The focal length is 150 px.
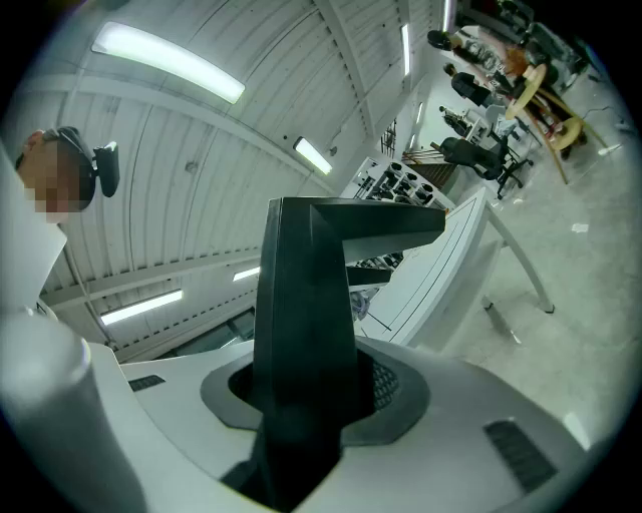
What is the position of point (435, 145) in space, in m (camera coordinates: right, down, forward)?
(4.289, -4.156, 3.903)

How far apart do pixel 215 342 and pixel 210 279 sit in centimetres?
206.8

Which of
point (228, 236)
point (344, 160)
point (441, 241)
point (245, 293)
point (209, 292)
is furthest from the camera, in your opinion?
point (245, 293)

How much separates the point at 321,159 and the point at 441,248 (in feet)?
8.207

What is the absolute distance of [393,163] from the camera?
2926 millimetres

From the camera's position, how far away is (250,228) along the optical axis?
270.9 centimetres

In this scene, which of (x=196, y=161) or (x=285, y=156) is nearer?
(x=196, y=161)

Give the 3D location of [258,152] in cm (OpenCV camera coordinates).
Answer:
(-80.9, -145.9, 173.6)

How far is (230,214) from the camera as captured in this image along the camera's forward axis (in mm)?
2122

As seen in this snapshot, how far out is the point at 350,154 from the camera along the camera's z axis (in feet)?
11.604

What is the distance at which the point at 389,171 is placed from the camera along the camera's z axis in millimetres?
3033

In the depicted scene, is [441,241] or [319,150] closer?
[441,241]

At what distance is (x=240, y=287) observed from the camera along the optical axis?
383.2cm

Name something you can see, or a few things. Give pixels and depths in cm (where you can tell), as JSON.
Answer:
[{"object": "table", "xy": [440, 260], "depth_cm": 45.1}, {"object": "telephone", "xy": [307, 301]}]

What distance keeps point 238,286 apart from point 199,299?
110.7 cm

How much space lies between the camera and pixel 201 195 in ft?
5.018

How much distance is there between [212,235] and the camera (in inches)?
82.04

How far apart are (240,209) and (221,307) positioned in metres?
2.903
